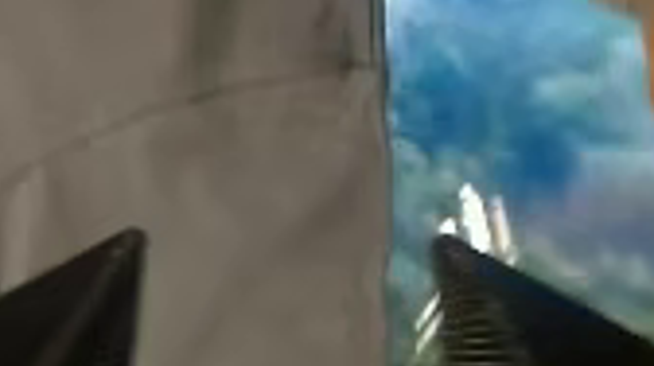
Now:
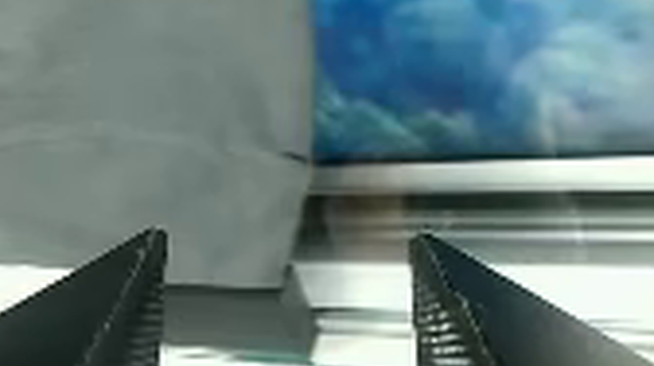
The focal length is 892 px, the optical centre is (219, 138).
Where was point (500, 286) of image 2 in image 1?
on the gripper
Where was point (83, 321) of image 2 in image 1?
on the gripper
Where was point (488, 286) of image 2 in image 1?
on the gripper
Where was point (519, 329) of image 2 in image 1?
on the gripper
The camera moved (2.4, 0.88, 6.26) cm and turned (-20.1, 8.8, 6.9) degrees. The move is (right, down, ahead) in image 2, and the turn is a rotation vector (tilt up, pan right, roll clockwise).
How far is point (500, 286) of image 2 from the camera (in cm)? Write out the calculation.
In image 1: it moves with the camera, so can't triangulate
Estimated depth ~ 14.7 cm
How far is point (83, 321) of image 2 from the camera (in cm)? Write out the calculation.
In image 1: it moves with the camera, so can't triangulate
Estimated depth ~ 13.2 cm
